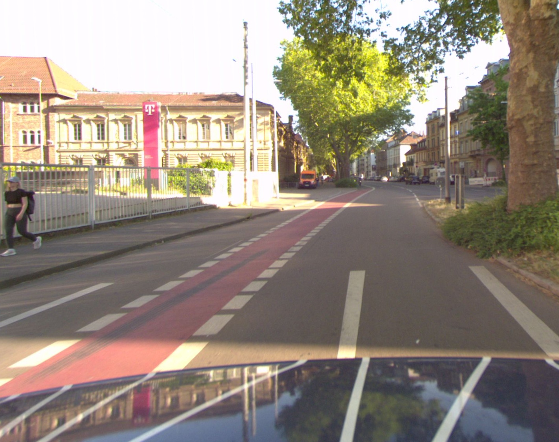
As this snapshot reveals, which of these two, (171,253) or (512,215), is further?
(171,253)

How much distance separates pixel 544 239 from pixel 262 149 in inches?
1612

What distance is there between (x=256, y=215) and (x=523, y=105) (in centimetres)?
1302

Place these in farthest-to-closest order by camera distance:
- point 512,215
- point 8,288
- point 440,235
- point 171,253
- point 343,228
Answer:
point 343,228 > point 171,253 > point 440,235 > point 8,288 > point 512,215

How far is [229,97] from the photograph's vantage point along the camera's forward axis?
4780cm

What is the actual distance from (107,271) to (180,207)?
8631 millimetres

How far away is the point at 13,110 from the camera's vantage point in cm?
4811

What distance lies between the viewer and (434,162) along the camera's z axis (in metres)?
65.3

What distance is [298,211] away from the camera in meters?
19.0

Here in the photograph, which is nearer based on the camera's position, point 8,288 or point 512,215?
point 512,215

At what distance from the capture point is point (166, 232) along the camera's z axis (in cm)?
1289

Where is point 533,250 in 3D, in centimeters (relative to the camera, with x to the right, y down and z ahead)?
(494, 64, 611)

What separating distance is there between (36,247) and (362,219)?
9508mm

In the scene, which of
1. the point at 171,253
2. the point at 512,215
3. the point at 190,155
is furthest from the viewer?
the point at 190,155

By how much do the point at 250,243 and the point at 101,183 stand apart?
1843cm

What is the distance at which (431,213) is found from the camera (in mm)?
13169

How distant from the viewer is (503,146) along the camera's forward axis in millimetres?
35249

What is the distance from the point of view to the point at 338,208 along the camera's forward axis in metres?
19.4

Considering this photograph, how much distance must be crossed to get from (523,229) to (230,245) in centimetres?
721

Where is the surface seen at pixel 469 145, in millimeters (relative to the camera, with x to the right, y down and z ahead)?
(33769, -13079, 56523)

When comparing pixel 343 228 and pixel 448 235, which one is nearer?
pixel 448 235

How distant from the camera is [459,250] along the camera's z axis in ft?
23.1

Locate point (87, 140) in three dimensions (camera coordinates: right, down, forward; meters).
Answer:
(-21.35, -9.73, 47.55)
